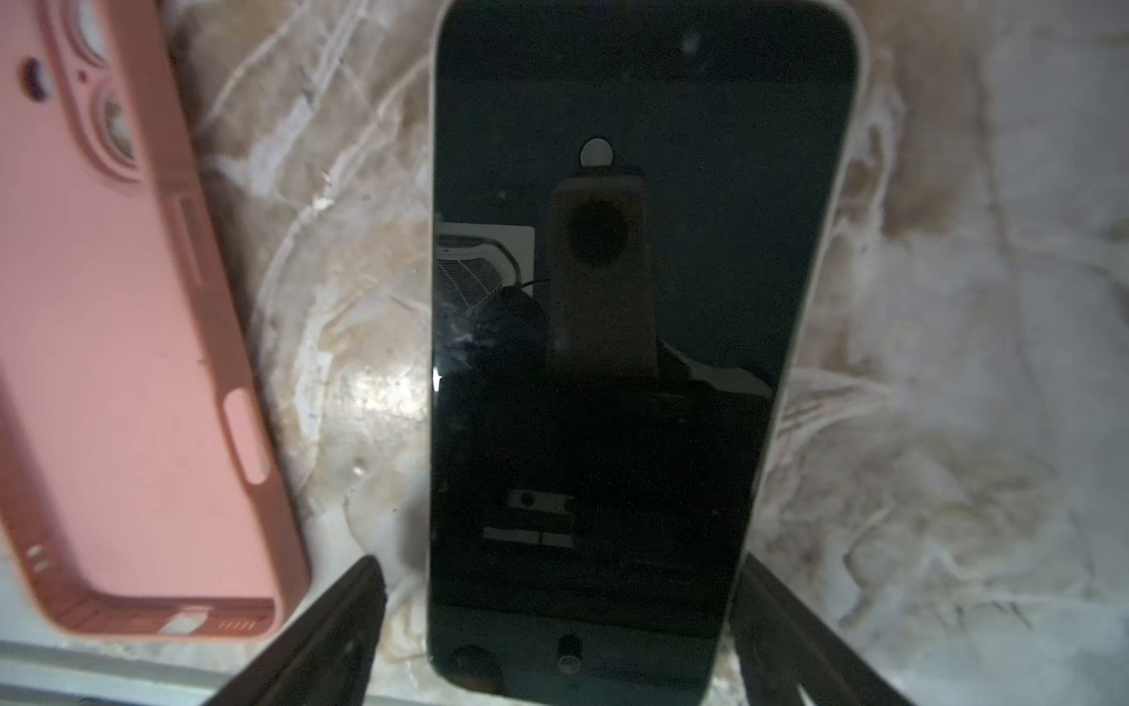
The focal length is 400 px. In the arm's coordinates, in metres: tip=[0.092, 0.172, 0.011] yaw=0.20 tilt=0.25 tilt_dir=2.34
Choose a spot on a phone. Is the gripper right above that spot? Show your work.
Phone: at (610, 366)
Spot straight below the gripper: (552, 576)
Offset right in the picture ≈ 0.012 m
Offset up in the picture ≈ 0.052 m
Picture right, in the arm's axes = (cos(yaw), sin(yaw)) = (cos(0.20), sin(0.20)) = (0.980, 0.199)
Picture up, in the arm's axes = (-sin(yaw), cos(yaw)) = (-0.199, 0.980)
Move = offset right × picture right + offset up × picture up = 0.012 × (0.980, 0.199) + 0.052 × (-0.199, 0.980) = (0.001, 0.053) m
Goal = tip + move = (0.092, 0.172) + (0.001, 0.053) = (0.093, 0.225) m
Distance to move = √(0.001² + 0.053²) = 0.053 m
Lined up (within 0.02 m)? 0.053 ≥ 0.02, so no
